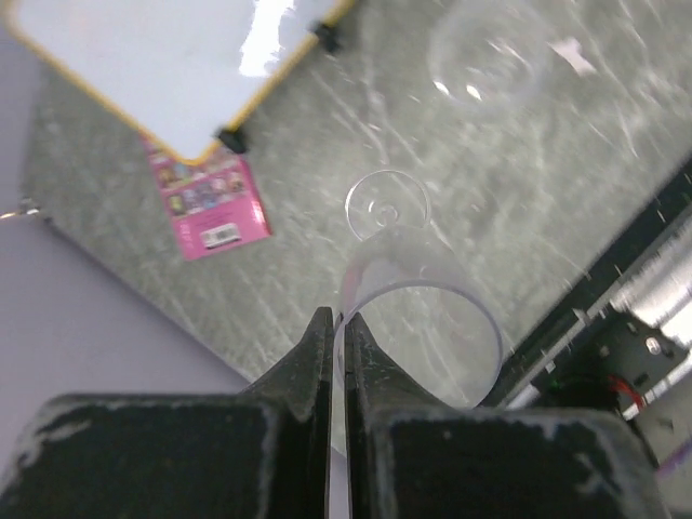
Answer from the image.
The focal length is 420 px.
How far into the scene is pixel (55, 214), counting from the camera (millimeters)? About 634 mm
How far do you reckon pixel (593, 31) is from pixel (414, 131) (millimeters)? About 166 mm
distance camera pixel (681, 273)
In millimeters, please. About 369 mm
